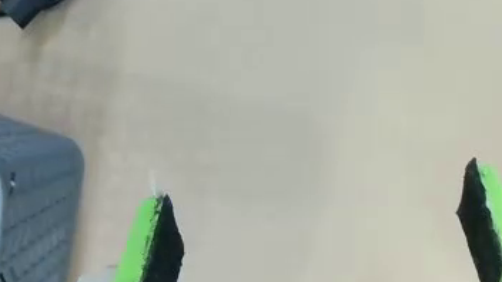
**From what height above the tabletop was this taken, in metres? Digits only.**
0.332

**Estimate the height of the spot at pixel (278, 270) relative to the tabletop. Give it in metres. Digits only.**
0.000

